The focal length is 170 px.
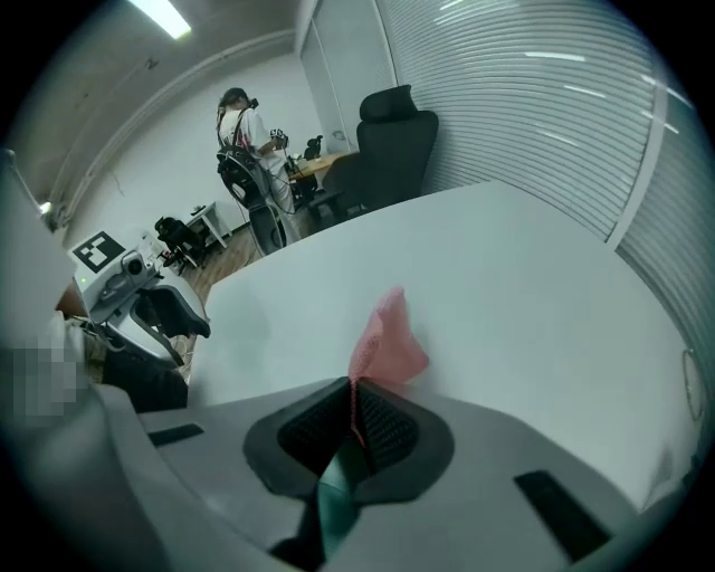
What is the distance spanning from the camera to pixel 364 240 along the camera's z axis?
1.131ft

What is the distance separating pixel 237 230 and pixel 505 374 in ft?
11.117

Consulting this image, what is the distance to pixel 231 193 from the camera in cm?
91.0

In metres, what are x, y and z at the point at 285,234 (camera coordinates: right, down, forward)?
(-0.566, -0.436, 1.212)

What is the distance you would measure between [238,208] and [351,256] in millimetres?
2960

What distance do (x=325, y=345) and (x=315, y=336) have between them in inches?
0.84

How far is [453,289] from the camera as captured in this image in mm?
226

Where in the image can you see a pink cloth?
(385, 340)

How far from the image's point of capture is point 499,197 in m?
0.386

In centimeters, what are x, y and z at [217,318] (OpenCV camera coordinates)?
(-28.9, 5.9, 28.4)

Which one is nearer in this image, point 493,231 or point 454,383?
point 454,383

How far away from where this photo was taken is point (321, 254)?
0.345 metres

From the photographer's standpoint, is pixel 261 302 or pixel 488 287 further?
pixel 261 302

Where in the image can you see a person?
[240,134]

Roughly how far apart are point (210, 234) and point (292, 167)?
2274 mm

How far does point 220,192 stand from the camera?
6.421 ft

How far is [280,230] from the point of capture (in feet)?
3.842

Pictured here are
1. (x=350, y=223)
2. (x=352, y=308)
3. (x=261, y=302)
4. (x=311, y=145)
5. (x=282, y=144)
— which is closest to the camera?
(x=352, y=308)

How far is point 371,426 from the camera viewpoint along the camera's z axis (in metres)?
0.083
